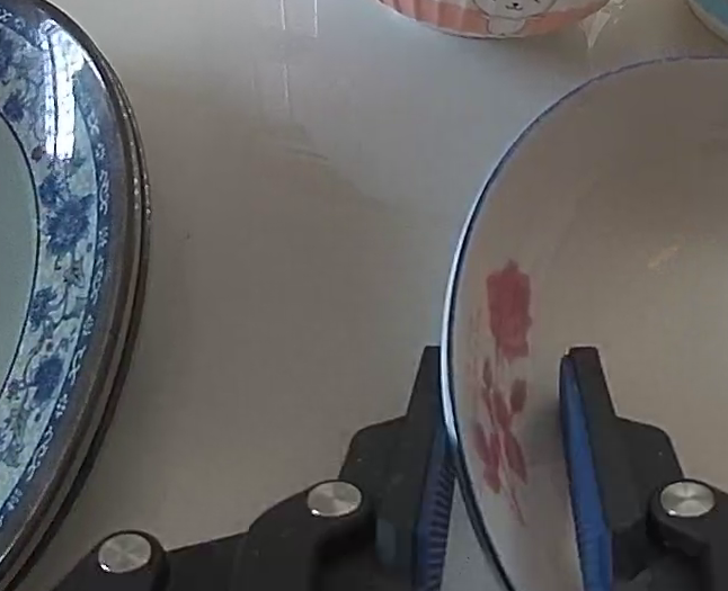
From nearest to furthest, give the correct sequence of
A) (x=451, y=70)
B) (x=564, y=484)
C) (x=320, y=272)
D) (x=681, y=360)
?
(x=564, y=484), (x=681, y=360), (x=320, y=272), (x=451, y=70)

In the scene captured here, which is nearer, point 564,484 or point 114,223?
point 564,484

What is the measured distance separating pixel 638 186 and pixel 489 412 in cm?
6.8

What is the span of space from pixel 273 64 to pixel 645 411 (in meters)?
0.142

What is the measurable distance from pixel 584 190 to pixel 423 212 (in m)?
0.050

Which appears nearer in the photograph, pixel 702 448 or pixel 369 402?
pixel 702 448

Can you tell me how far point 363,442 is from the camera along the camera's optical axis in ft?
0.318

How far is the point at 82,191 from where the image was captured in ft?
0.495

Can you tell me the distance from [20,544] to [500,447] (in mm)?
89

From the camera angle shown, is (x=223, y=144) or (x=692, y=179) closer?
(x=692, y=179)

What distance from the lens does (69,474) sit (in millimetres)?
118

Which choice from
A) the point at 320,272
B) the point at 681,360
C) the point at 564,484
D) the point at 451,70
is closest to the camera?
the point at 564,484

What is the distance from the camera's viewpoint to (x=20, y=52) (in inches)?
6.67

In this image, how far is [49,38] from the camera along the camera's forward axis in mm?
167

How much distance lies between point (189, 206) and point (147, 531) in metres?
0.082

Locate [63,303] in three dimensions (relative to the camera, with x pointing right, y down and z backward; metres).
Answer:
(-0.066, 0.004, -0.141)

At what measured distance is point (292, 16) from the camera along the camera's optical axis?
20.7cm

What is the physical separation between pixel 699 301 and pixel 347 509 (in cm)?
10.2

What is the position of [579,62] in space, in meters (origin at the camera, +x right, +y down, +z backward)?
(0.068, -0.074, -0.203)

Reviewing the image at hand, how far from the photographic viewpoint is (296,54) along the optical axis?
0.656ft

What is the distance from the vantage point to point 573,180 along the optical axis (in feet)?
0.440

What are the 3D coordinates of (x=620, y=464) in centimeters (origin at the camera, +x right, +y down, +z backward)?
(3.3, 2.3, -8.5)

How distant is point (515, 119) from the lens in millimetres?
191
